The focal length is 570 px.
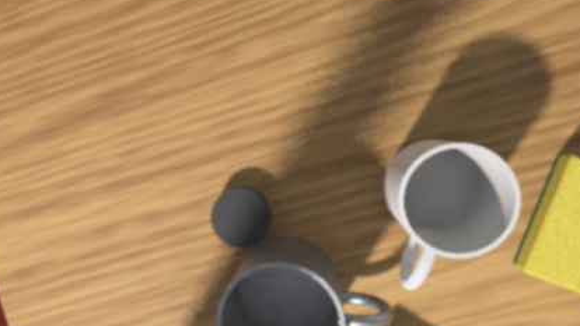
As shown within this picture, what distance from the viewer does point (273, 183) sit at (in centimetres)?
48.0

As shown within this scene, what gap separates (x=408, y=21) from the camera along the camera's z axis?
1.528ft

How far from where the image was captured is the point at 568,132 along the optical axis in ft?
1.526

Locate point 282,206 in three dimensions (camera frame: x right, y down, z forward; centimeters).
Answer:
(-0.7, 3.7, 48.0)

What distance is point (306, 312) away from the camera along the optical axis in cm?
48.1

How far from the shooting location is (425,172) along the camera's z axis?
1.537 ft

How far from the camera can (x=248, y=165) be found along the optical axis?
1.574 ft

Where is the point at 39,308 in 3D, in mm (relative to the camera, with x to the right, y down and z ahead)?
(-228, 133, 498)

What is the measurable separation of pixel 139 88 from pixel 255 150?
11.4 centimetres

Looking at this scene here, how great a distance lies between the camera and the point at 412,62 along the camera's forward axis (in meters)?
0.468

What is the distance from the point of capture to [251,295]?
0.483 metres
